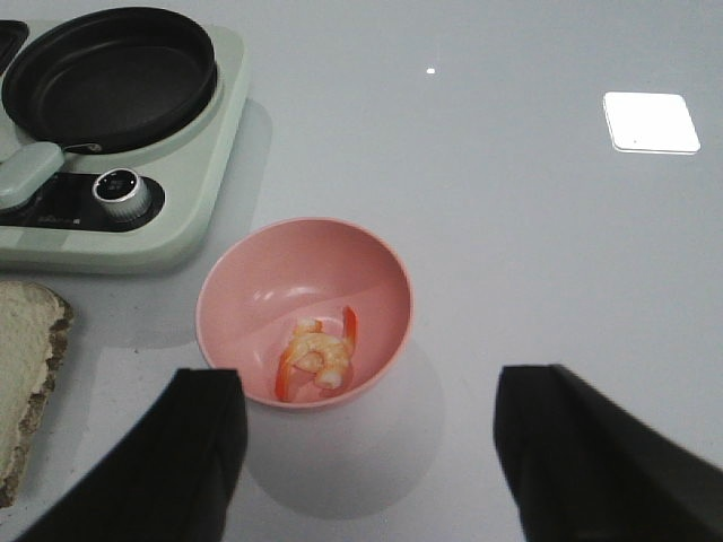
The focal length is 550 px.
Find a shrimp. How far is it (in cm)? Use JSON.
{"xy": [318, 352], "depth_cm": 36.6}
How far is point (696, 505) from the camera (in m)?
0.067
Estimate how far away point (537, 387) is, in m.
0.098
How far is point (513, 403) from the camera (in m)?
0.097
